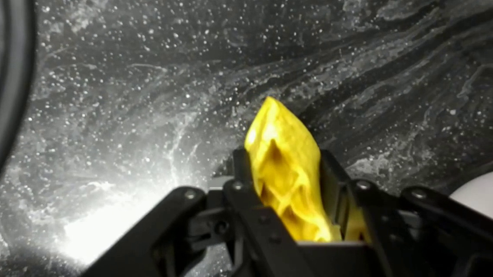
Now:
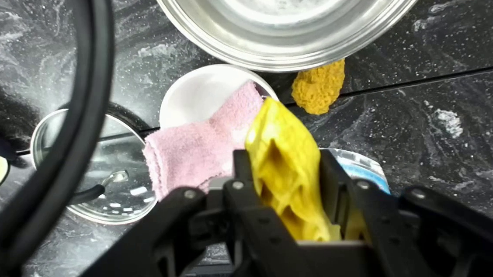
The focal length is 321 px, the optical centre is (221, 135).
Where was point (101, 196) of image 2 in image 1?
out of view
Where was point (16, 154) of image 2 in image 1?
out of view
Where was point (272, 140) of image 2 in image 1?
moved
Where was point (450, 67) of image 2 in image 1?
out of view
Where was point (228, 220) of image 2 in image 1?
on the gripper
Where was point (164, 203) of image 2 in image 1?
on the gripper
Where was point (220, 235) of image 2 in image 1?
on the gripper
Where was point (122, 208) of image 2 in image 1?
out of view
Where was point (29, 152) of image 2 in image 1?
out of view
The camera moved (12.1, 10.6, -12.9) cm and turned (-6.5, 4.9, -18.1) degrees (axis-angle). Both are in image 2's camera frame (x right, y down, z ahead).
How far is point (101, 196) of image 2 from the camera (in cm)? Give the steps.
In image 1: out of view, so can't triangulate
Depth: about 43.0 cm
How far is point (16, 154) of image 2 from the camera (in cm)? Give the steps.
In image 1: out of view, so can't triangulate
Depth: about 40.9 cm
